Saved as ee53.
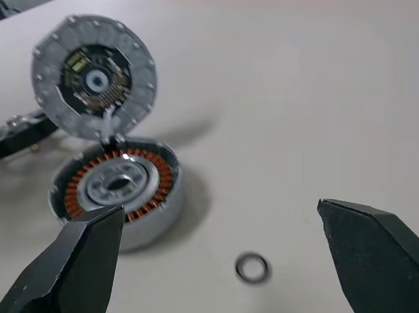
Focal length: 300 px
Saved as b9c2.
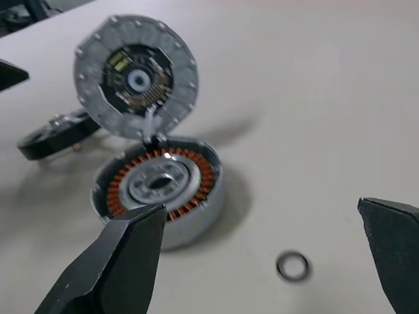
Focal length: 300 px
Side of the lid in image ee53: left.
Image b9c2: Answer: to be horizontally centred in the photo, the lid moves right.
